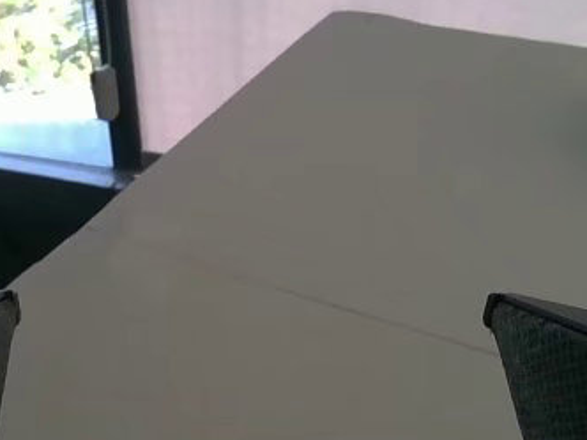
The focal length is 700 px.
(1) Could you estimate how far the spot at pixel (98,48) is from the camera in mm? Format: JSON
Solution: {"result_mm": 1113}
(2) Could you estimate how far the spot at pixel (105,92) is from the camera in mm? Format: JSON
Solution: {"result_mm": 1109}
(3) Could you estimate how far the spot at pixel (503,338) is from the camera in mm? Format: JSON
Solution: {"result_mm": 103}
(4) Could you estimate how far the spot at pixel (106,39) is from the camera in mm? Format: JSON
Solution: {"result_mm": 1061}
